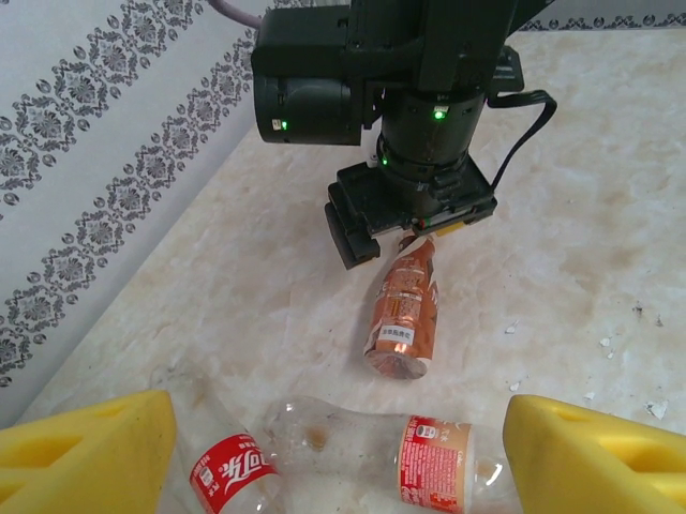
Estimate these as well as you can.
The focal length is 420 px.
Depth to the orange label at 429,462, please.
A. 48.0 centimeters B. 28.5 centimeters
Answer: B
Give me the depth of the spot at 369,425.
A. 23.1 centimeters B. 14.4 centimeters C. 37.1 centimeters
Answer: C
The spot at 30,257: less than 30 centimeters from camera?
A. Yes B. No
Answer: B
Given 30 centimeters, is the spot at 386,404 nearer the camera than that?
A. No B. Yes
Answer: A
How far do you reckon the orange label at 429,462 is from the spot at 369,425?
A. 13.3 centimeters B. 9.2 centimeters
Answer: B
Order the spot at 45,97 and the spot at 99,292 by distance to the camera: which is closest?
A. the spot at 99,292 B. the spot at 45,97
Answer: B
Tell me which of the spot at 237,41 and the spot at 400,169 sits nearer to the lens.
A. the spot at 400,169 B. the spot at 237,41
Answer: A
